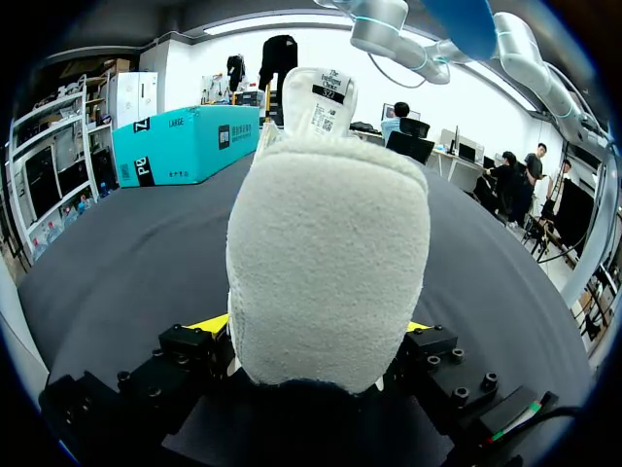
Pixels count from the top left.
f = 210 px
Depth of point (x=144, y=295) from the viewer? 13.1 cm.
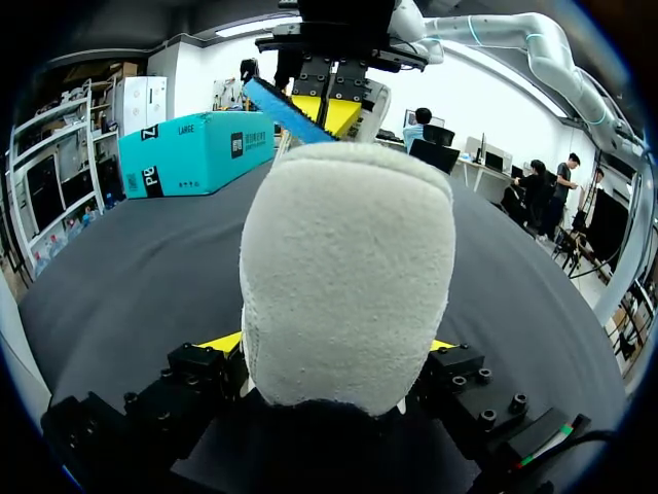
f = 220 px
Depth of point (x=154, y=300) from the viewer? 14.2 cm.
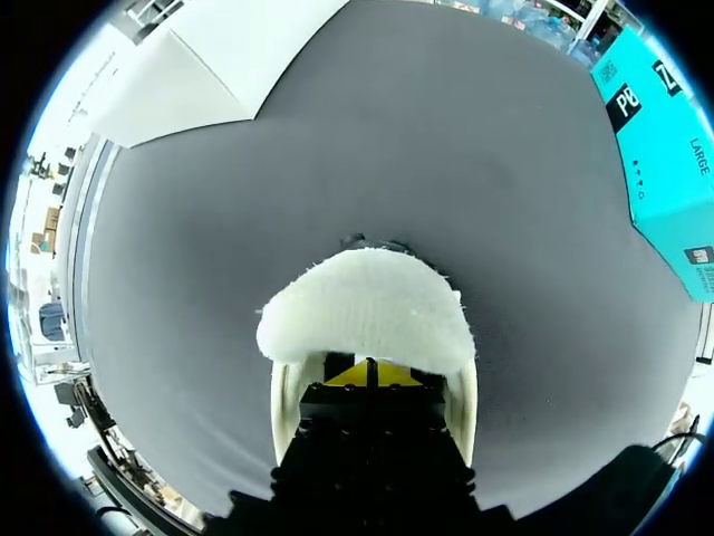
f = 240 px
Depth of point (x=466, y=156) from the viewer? 14.7 cm.
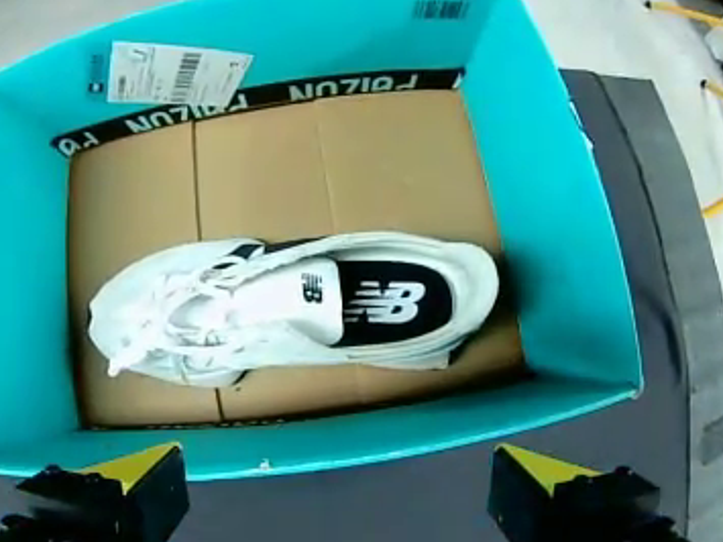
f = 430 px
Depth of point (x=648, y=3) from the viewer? 151.7 cm.
